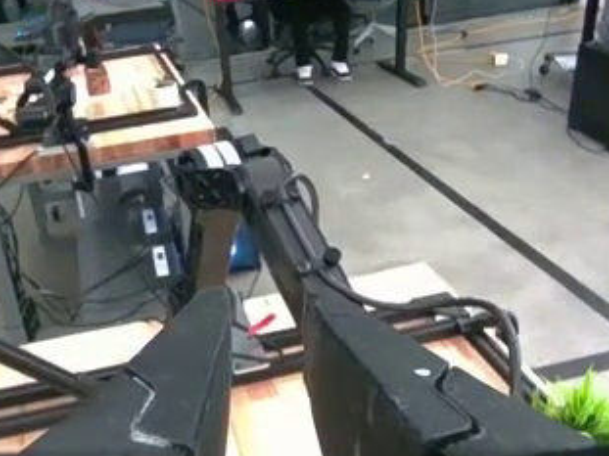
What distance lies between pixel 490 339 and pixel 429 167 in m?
2.706

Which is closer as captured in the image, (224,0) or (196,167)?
(196,167)

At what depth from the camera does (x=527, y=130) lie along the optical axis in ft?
12.850

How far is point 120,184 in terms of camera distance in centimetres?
274.8

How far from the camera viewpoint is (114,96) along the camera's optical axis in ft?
6.682

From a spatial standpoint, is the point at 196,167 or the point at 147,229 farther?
the point at 147,229

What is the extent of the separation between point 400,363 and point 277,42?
5325 mm

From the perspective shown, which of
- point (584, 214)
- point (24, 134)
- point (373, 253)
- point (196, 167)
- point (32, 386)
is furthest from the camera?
point (584, 214)

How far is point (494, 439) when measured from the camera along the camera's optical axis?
0.210 ft

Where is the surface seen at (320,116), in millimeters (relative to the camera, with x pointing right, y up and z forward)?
(94, 758, 4359)

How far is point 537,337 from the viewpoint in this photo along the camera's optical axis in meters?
2.257

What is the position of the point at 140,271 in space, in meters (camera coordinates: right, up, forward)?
(-0.588, -0.153, 2.227)

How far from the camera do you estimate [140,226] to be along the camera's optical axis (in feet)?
8.143

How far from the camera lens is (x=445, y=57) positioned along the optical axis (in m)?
5.248

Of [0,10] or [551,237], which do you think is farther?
[0,10]

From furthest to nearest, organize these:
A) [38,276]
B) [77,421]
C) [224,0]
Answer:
[224,0]
[38,276]
[77,421]

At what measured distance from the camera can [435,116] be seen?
165.83 inches

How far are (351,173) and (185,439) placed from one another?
11.408 ft

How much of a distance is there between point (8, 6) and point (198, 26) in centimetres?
147.6

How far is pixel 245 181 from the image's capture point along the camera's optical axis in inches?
20.98

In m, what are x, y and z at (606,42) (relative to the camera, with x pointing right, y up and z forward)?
(1.599, 1.000, 3.617)

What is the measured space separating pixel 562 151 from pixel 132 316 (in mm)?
2618

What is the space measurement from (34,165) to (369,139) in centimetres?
259.4
